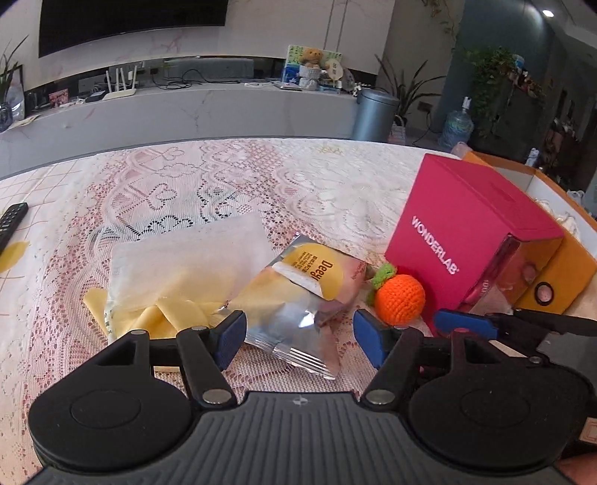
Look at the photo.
**Question:** As seen in the photo, which lies farther from the camera: the green leaf @ [384, 275] or the pink box @ [466, 231]?
**Answer:** The green leaf.

**Question:** As seen in the photo, which lies farther from the camera: pixel [294, 365] or pixel [164, 274]?
**Answer:** Pixel [164, 274].

**Question:** As seen in the photo, which lies farther from the camera: pixel [265, 343] or pixel [104, 146]?
**Answer:** Pixel [104, 146].

**Question:** As seen in the photo, which lies farther from the camera: pixel [268, 153] or pixel [205, 80]?
**Answer:** Pixel [205, 80].

**Question:** From the camera's point of view, is pixel [365, 237] more than 0.4 m away? (yes/no)
**Answer:** No.

